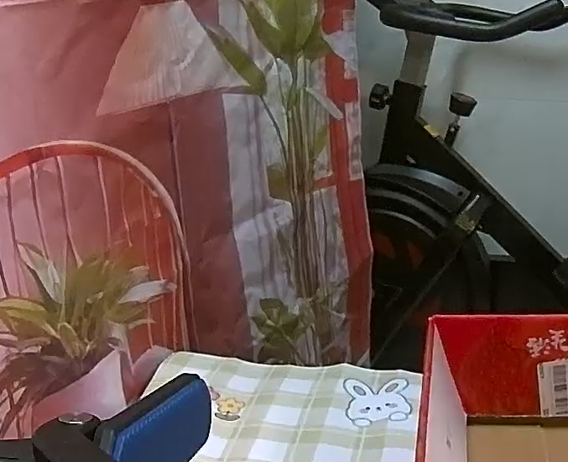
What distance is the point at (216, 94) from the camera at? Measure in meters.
approximately 0.826 meters
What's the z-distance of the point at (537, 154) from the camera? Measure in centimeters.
approximately 138.1 centimeters
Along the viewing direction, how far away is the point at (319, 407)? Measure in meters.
approximately 0.660 meters
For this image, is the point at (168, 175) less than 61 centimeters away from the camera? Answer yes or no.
no
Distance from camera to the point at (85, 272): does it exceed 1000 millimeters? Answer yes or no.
no
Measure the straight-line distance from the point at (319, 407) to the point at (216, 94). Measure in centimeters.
approximately 42.6 centimeters
